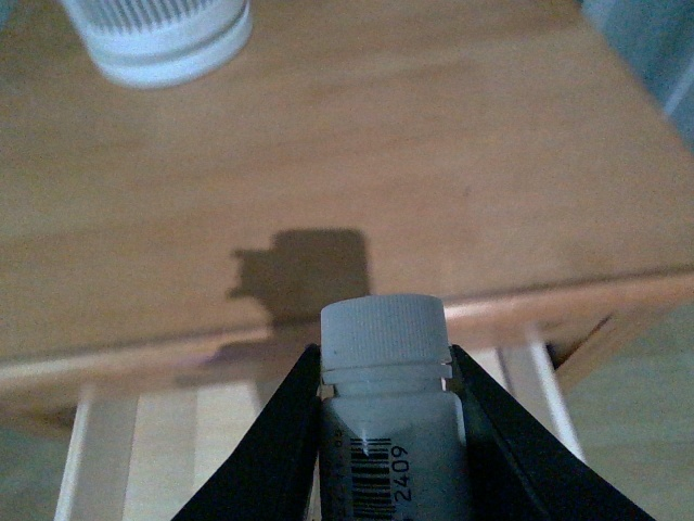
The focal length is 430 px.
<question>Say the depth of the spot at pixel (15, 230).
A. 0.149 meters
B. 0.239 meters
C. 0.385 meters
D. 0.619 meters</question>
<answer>B. 0.239 meters</answer>
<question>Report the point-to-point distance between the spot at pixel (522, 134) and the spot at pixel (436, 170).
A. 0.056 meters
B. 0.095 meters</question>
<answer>A. 0.056 meters</answer>
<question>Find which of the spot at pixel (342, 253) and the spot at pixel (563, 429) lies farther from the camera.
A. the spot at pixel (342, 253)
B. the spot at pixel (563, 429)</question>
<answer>B. the spot at pixel (563, 429)</answer>
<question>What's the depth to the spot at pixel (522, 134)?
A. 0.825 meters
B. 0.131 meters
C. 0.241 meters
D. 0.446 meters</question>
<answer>C. 0.241 meters</answer>
